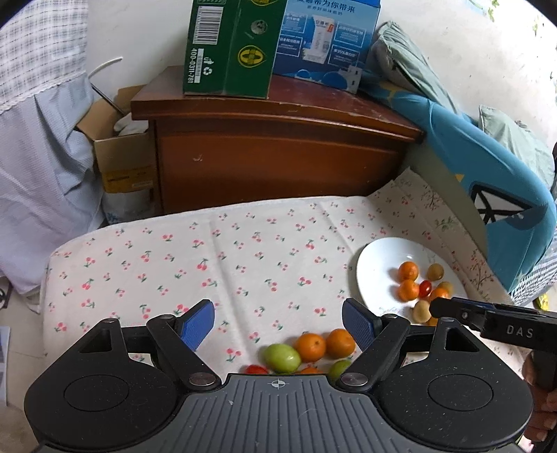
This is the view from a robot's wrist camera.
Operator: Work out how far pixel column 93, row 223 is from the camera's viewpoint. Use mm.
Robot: 468 millimetres
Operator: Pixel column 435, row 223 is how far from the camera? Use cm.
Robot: 39.7 centimetres
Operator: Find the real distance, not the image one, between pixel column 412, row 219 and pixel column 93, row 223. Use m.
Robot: 0.653 metres
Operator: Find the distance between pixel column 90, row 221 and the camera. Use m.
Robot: 0.459 metres
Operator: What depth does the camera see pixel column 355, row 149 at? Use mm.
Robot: 415 millimetres
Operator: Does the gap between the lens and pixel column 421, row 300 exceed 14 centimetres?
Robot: yes
